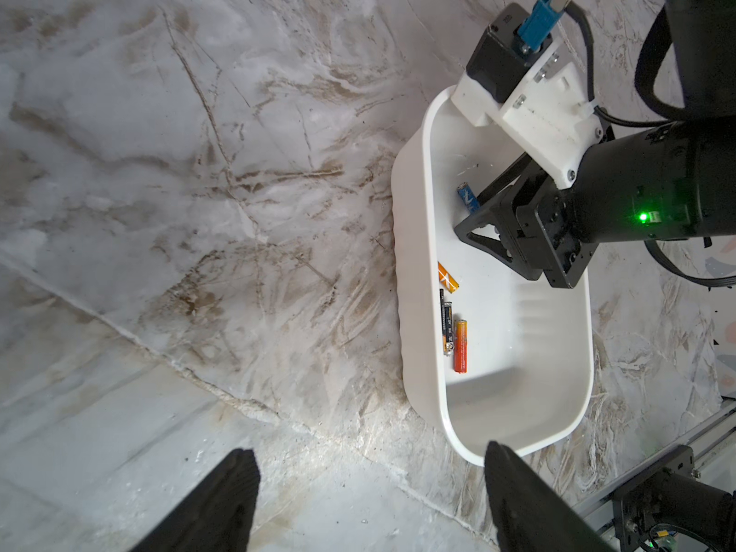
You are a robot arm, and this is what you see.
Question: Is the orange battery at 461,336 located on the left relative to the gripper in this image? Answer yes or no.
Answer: No.

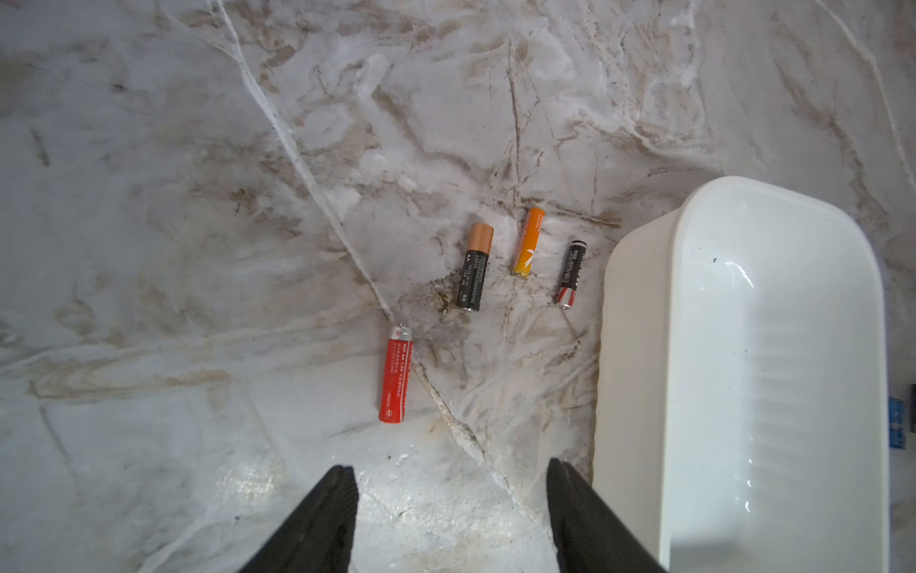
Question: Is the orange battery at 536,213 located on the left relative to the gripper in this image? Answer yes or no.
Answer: No.

